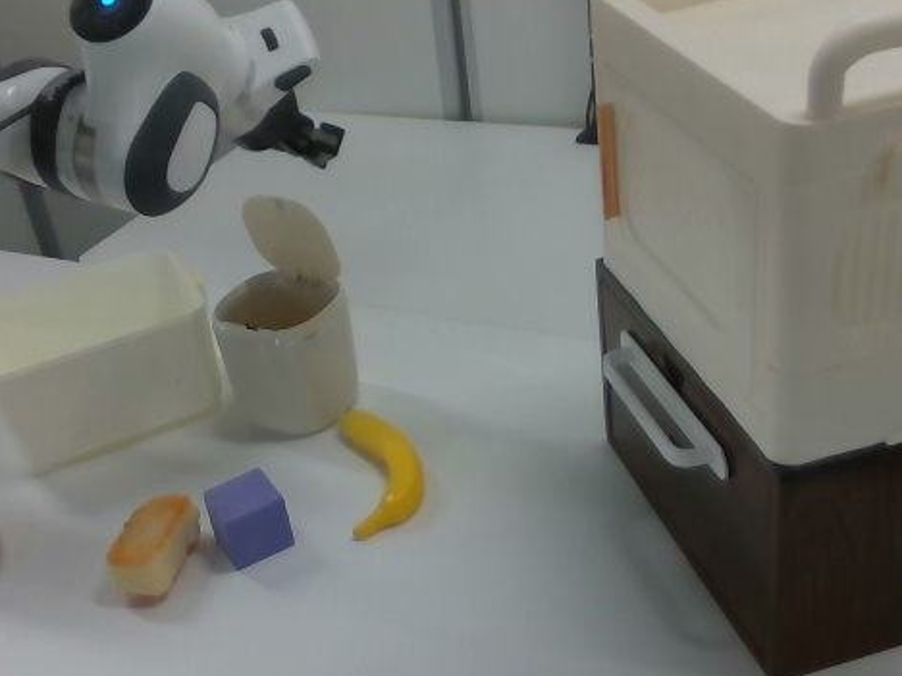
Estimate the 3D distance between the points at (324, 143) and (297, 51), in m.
0.13
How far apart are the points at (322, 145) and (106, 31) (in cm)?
28.2
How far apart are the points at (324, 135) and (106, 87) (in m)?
0.26
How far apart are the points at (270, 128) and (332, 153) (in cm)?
7.5
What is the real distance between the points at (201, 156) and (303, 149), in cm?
21.6
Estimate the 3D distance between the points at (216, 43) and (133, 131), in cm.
10.3
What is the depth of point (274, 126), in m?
1.03
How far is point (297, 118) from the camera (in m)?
1.05
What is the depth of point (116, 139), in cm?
86.8
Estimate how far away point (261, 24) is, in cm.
97.6
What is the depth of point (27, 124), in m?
0.90
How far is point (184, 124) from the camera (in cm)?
87.9
